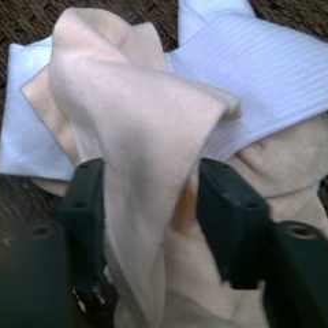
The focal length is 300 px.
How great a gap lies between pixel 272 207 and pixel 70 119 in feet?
0.349

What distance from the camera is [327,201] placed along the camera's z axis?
0.175 meters

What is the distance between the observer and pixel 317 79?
142mm

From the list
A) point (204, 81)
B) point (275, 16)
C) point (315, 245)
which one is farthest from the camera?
point (275, 16)

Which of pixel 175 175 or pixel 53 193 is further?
pixel 53 193

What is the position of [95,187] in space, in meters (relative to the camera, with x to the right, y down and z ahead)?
(-0.019, 0.007, 0.081)

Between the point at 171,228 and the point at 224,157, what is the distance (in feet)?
0.141

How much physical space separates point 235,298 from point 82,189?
9.1cm

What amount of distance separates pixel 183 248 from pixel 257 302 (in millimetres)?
39

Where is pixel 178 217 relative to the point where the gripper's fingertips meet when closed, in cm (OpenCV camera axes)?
(1.2, 1.7, 2.0)

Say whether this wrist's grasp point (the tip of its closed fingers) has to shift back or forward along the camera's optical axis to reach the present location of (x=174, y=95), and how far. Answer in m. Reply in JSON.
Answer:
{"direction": "back", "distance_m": 0.022}

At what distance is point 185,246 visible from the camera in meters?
0.137

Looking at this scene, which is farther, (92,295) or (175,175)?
(92,295)

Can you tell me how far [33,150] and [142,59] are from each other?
7.5 centimetres

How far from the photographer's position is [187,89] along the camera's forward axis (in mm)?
91

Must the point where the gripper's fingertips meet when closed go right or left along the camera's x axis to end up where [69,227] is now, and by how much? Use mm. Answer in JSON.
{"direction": "left", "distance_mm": 17}

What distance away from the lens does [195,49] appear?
16.1cm

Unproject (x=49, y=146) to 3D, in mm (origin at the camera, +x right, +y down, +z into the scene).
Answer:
(-63, -9, 157)

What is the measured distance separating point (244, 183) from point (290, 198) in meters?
0.073

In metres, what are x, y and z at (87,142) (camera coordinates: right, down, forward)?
(-0.032, -0.009, 0.122)

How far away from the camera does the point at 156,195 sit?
0.299 ft

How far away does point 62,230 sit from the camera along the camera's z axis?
67mm

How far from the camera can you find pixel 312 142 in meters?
0.147

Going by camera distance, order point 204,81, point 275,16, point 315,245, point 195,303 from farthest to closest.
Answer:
point 275,16
point 204,81
point 195,303
point 315,245

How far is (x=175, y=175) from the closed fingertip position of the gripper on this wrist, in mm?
26

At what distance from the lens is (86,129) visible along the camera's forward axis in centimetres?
11.4

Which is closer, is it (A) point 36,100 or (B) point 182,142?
(B) point 182,142
